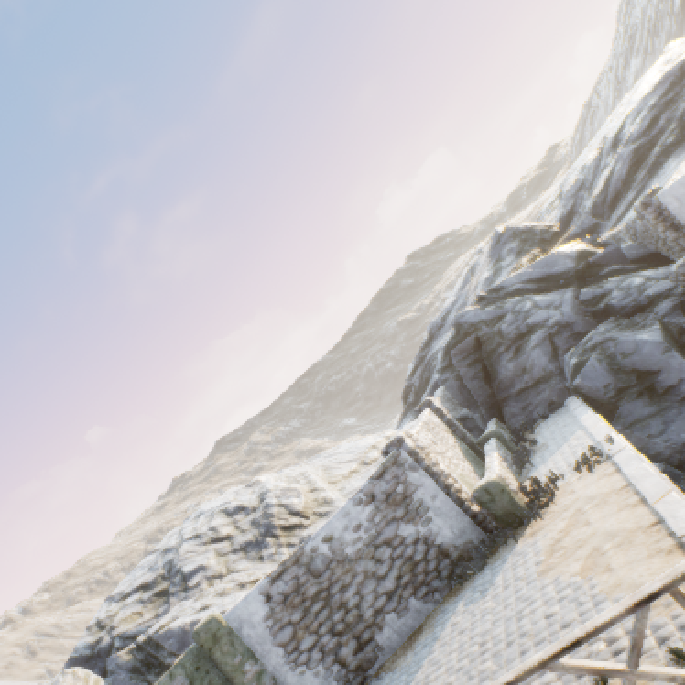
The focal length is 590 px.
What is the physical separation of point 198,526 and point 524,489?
14.3m

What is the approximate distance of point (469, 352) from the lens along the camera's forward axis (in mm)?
23210

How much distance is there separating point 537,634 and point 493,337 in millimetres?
15098

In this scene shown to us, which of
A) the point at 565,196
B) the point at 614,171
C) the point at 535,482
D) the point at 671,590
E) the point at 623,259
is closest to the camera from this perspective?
the point at 671,590

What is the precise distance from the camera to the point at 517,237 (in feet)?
98.7

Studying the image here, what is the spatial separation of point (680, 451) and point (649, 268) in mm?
6485

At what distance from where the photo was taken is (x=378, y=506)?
42.9 ft

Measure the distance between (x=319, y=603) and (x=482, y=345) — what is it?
13708mm

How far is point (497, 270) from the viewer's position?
28.1m

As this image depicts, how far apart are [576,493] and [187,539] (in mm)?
14969

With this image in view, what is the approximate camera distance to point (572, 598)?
28.1 ft

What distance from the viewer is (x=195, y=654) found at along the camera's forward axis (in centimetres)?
1106

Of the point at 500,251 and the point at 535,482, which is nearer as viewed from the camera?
the point at 535,482

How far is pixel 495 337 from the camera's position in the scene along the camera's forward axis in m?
22.6

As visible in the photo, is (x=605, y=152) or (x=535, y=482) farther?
(x=605, y=152)

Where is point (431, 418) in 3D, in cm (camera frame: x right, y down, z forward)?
(264, 248, 1850)

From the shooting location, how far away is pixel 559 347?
2034 centimetres

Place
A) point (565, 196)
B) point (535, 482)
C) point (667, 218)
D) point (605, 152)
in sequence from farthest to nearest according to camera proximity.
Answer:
point (565, 196), point (605, 152), point (667, 218), point (535, 482)

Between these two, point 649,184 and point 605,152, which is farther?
point 605,152

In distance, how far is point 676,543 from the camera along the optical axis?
26.0ft

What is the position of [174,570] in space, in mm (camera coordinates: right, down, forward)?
(-6006, 8179, 19481)

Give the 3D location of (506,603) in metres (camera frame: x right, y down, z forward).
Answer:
(2.77, 4.54, 10.03)

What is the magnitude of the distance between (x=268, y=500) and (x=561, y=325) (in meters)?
11.8
